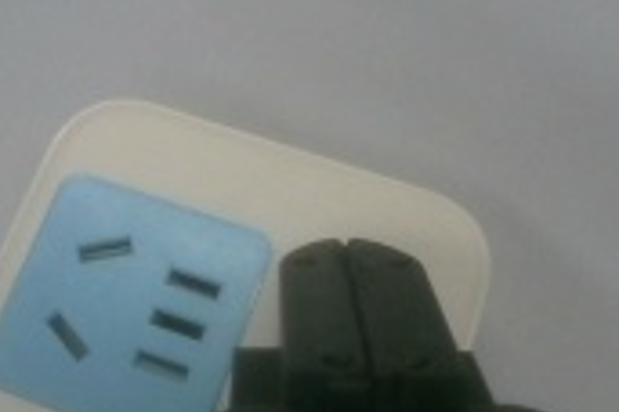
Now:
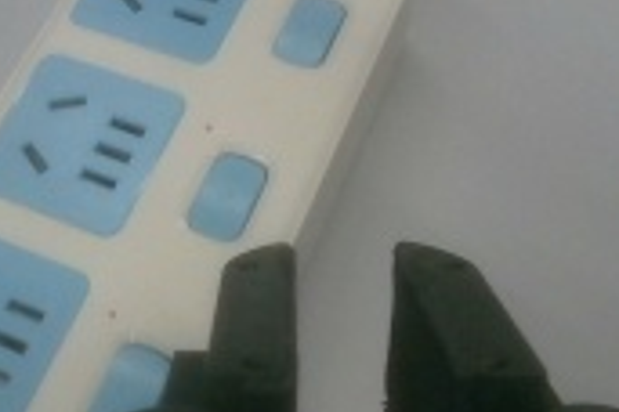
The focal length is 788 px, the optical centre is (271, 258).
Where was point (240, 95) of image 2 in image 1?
out of view
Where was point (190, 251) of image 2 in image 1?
out of view
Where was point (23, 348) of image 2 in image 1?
out of view
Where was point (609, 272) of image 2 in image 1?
out of view
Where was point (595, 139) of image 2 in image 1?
out of view
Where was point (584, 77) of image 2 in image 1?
out of view
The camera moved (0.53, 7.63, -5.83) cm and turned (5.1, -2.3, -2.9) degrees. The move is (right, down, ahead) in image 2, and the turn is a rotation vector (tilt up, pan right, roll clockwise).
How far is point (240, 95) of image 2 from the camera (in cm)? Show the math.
Match in image 1: out of view, so can't triangulate
Depth ~ 16.2 cm
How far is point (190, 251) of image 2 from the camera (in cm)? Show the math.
Match in image 1: out of view, so can't triangulate
Depth ~ 14.9 cm
